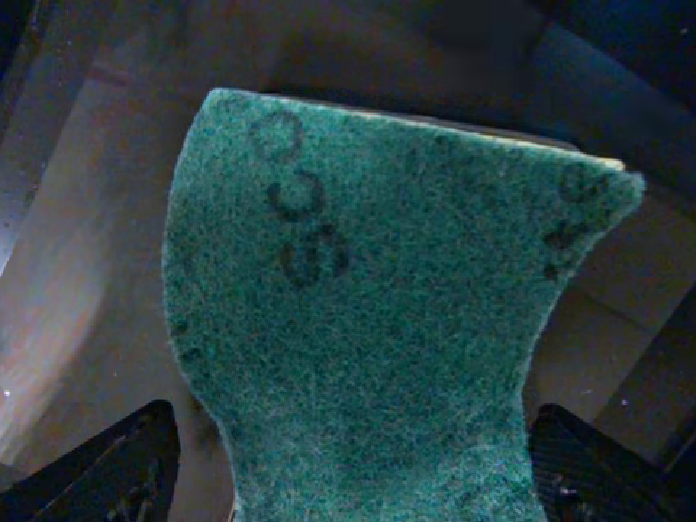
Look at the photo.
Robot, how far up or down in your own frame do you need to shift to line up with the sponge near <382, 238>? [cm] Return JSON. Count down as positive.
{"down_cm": -4.3}
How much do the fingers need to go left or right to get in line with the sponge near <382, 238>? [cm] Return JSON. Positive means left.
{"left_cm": -0.5}
